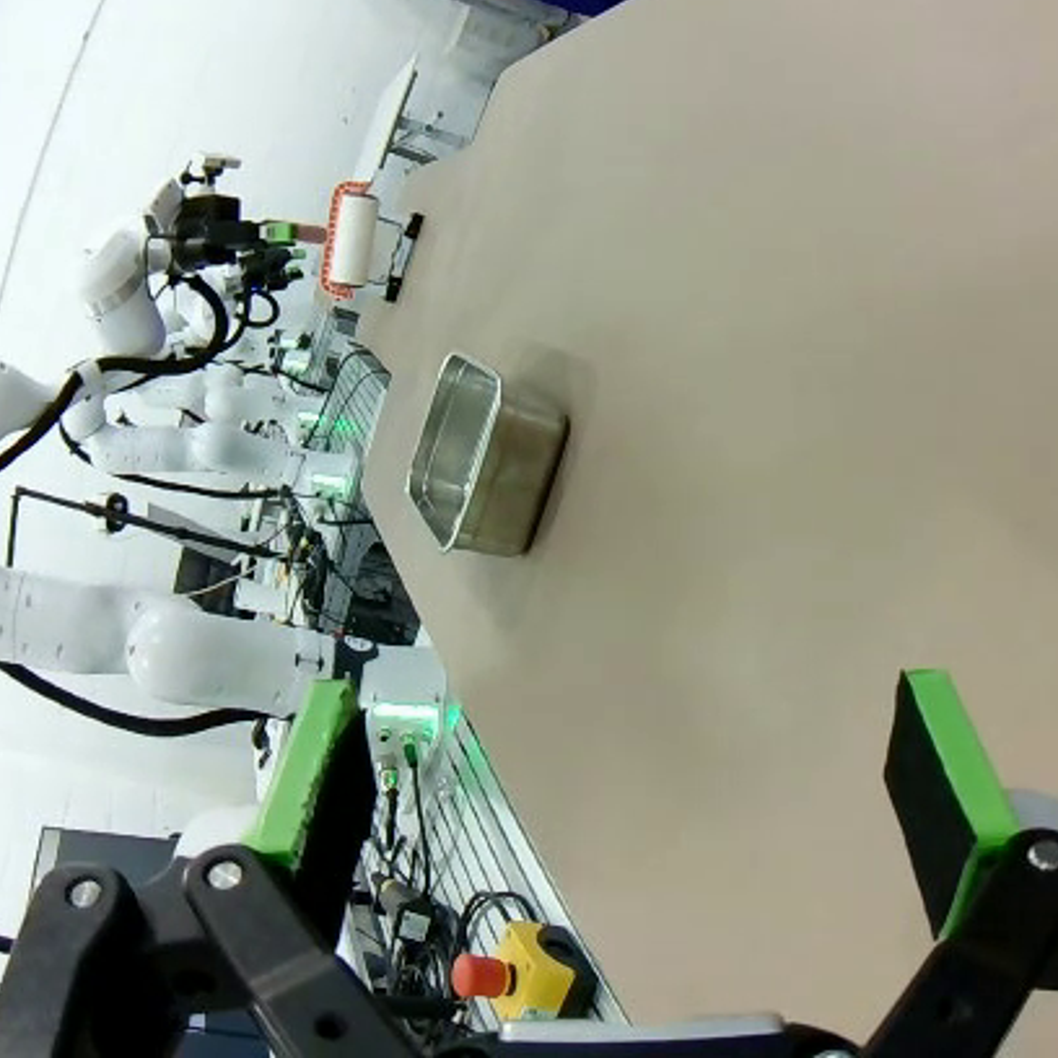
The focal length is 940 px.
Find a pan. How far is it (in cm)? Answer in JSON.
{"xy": [486, 455], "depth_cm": 59.6}
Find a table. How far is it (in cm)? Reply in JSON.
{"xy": [984, 281], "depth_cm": 32.8}
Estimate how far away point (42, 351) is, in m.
4.249
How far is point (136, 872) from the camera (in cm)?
115.5
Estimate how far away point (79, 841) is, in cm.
116.8
